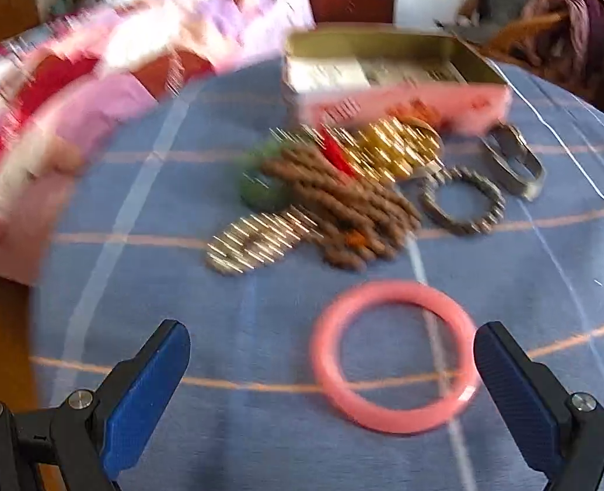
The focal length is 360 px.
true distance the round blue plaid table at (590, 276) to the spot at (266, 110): 11.6in
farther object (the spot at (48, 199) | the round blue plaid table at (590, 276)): the spot at (48, 199)
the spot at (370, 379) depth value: 5.9in
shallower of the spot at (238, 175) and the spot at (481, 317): the spot at (481, 317)
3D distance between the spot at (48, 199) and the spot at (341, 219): 24.4in
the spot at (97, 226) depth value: 8.6in
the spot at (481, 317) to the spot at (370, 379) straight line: 2.6in
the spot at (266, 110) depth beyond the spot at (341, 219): 4.5in
